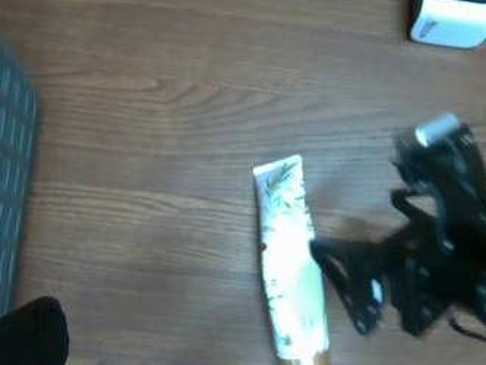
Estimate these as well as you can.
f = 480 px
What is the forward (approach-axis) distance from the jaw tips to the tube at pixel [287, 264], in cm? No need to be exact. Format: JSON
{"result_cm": 28}

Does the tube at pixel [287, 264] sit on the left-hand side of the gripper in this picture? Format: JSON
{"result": true}

